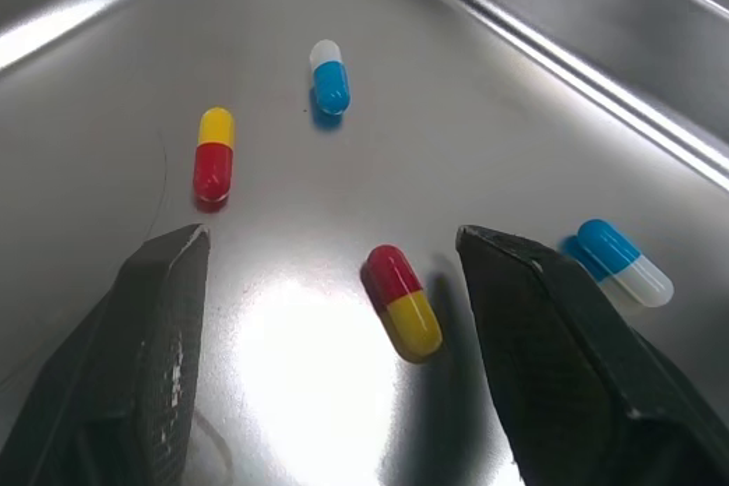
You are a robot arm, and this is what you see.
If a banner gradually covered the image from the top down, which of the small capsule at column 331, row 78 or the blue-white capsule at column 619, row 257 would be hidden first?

The small capsule.

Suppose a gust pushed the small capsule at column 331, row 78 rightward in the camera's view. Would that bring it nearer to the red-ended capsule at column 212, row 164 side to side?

No.

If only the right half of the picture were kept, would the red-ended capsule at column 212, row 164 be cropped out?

Yes.

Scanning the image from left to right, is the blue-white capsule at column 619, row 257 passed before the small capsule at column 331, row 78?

No.

